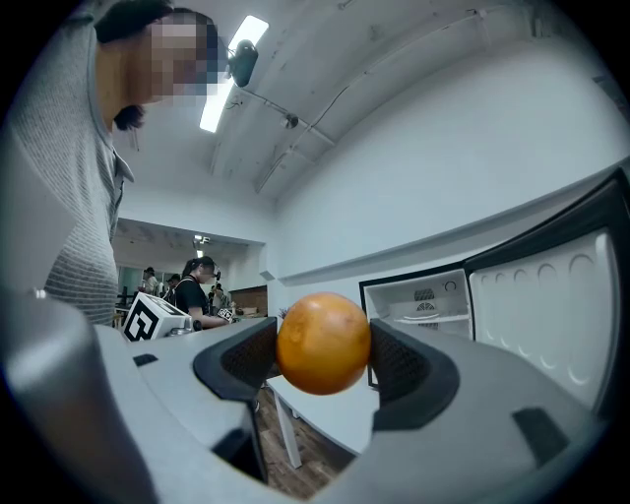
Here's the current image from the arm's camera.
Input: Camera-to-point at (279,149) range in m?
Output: Approximately 2.15 m
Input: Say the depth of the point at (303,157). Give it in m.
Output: Approximately 2.13 m
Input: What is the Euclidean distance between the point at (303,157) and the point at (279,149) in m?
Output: Approximately 0.46 m
